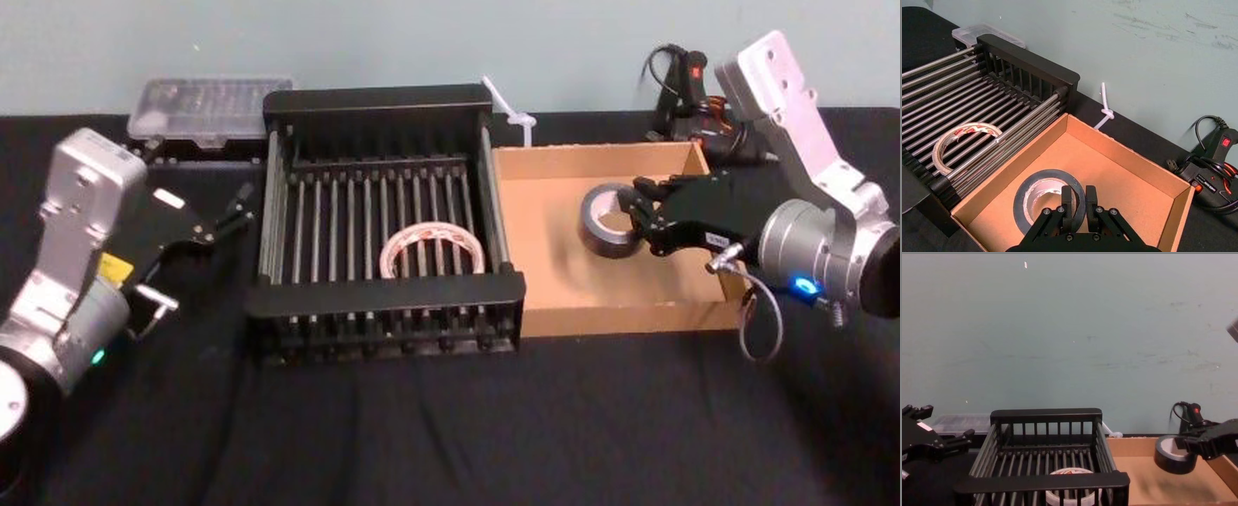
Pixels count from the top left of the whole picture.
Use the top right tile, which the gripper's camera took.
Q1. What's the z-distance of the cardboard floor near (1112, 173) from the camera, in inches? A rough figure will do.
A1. 12

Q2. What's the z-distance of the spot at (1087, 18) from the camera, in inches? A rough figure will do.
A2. 13

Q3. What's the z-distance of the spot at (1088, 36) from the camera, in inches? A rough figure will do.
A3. 14

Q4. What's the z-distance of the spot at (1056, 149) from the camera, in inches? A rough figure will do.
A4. 13

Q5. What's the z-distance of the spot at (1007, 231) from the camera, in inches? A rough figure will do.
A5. 9

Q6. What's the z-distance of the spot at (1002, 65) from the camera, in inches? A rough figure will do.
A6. 15

